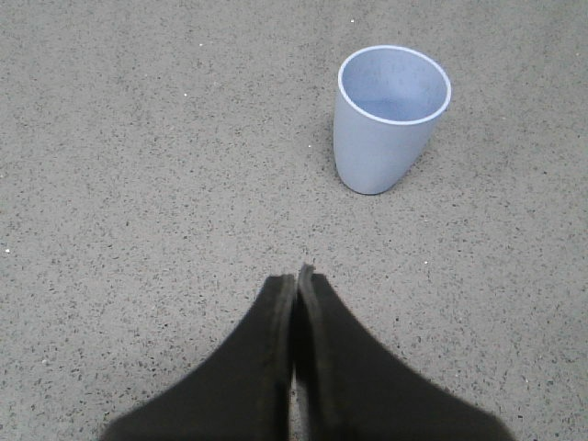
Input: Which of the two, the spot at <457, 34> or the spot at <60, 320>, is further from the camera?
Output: the spot at <457, 34>
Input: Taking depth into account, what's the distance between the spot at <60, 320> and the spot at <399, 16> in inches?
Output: 18.2 in
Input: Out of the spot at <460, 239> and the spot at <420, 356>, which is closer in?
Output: the spot at <420, 356>
